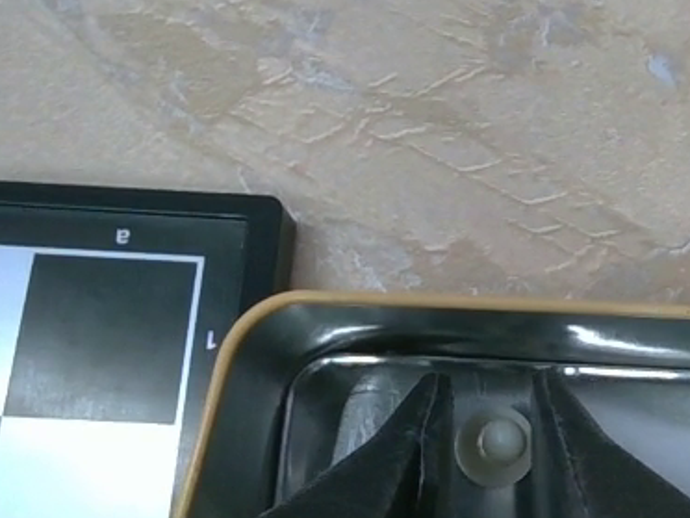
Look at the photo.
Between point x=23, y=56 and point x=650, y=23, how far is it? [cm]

Roughly 14.6 centimetres.

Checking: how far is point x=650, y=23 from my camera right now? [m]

It's about 0.187 metres away.

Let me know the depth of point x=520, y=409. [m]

0.156 metres, roughly.

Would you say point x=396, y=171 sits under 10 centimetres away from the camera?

No.

